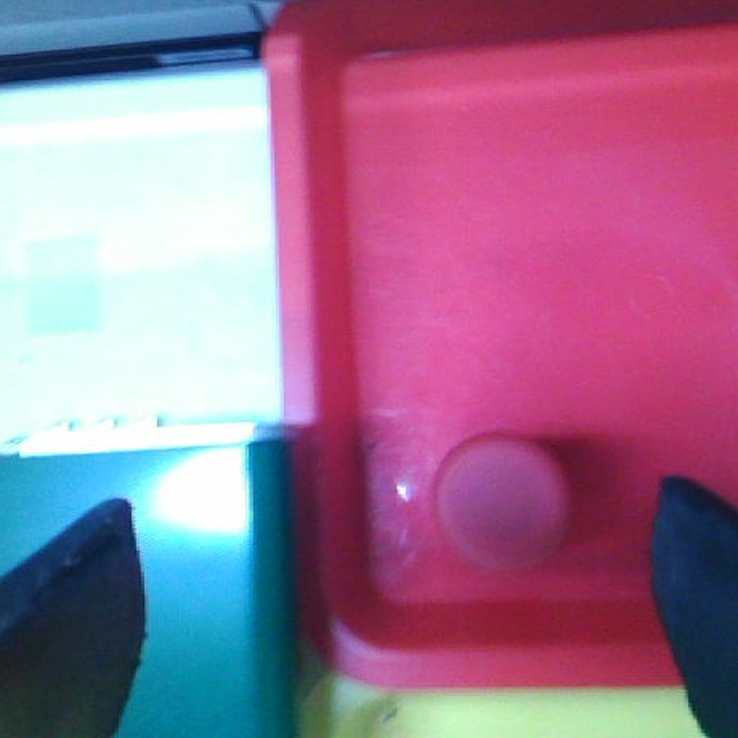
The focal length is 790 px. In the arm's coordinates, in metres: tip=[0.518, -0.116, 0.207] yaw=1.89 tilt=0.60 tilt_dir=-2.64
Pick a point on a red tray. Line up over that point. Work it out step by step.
Red tray: at (594, 209)
Spot straight below the gripper: (452, 535)
Offset right in the image ≈ 0.054 m
Offset up in the image ≈ 0.119 m
Image right, in the arm's axes = (cos(yaw), sin(yaw)) = (cos(1.89), sin(1.89)) = (-0.314, 0.949)
Image up, in the arm's axes = (-sin(yaw), cos(yaw)) = (-0.949, -0.314)
Move = offset right × image right + offset up × image up = 0.054 × (-0.314, 0.949) + 0.119 × (-0.949, -0.314) = (-0.130, 0.014) m
Target = tip + move = (0.518, -0.116) + (-0.130, 0.014) = (0.388, -0.102) m
Length of the move = √((-0.130)² + 0.014²) = 0.131 m
Already lined up (within 0.02 m)? 0.131 ≥ 0.02, so no
